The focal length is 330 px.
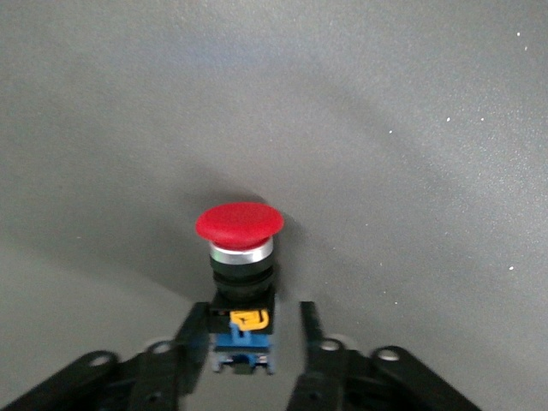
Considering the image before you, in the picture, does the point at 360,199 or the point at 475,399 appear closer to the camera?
the point at 360,199

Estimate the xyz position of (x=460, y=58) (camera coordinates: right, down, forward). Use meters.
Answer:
(0.078, -0.064, 0.140)

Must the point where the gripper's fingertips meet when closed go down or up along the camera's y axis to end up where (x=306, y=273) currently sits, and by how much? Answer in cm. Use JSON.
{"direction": "up", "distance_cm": 2.7}

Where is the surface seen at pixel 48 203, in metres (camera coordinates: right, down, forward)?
(-0.123, -0.003, 0.178)

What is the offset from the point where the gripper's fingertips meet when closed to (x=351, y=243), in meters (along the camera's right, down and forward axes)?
(0.049, -0.044, 0.008)

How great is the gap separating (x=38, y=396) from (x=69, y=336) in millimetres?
135

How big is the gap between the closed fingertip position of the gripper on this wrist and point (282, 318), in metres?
0.03

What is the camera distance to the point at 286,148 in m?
0.16

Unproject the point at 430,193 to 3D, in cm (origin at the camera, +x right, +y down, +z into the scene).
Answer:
(7.4, -0.8, 16.0)

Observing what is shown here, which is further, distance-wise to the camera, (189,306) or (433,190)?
(189,306)

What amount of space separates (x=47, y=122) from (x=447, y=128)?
7.53 inches

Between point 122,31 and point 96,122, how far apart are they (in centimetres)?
4.4

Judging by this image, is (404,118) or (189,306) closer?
(404,118)

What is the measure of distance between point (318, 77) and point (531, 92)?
9.2 centimetres

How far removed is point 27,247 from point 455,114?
0.771 feet

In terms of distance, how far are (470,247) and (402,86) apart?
8.9cm

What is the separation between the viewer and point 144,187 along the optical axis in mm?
170

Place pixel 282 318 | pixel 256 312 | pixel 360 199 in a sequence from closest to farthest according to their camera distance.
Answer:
1. pixel 256 312
2. pixel 360 199
3. pixel 282 318

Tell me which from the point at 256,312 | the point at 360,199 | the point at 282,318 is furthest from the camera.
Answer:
the point at 282,318

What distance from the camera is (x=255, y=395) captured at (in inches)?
8.36

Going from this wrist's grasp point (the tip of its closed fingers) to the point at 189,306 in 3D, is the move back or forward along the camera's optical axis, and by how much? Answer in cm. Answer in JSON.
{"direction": "forward", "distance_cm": 2.9}

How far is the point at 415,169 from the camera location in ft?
0.52

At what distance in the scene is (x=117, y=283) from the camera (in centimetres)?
19.2

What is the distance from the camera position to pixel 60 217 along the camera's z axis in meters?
0.18

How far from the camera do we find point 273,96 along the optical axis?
151 mm

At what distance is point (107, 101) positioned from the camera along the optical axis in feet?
0.52

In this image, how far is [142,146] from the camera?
0.536ft
